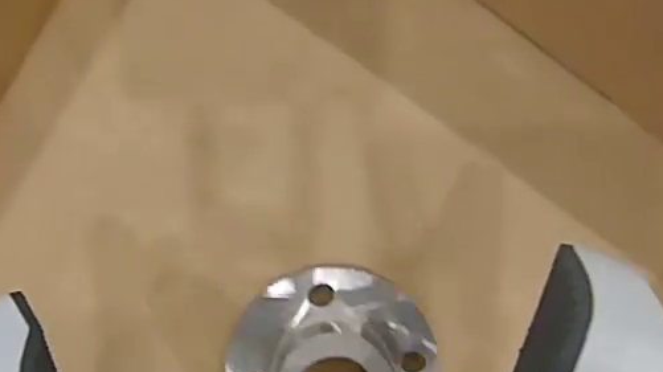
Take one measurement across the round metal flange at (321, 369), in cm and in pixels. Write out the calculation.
Physical span ≈ 5.5 cm
Opposite edges: (225, 369), (437, 369)
Span in the image = 437 - 225 = 212 px
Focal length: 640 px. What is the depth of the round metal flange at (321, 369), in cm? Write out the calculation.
Distance from the camera = focal length × physical span / span in the image = 640 × 5.5 / 212 = 16.6 cm
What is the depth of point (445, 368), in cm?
17.1
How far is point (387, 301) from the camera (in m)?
0.165
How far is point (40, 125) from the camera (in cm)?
16.1
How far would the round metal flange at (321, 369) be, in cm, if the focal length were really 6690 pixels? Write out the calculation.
Distance from the camera = focal length × physical span / span in the image = 6690 × 5.5 / 212 = 173.6 cm
